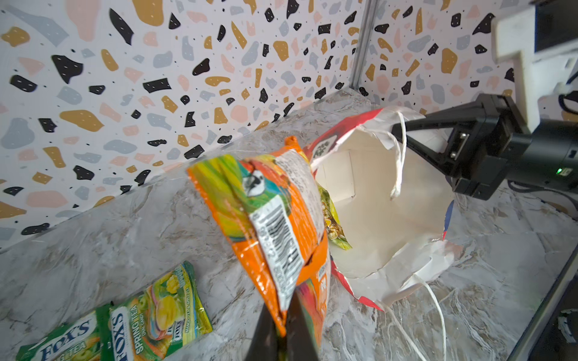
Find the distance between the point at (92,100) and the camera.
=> about 409 mm
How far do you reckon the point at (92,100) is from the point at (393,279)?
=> about 630 mm
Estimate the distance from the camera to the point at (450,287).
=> about 386 mm
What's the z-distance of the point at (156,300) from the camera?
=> about 360 mm
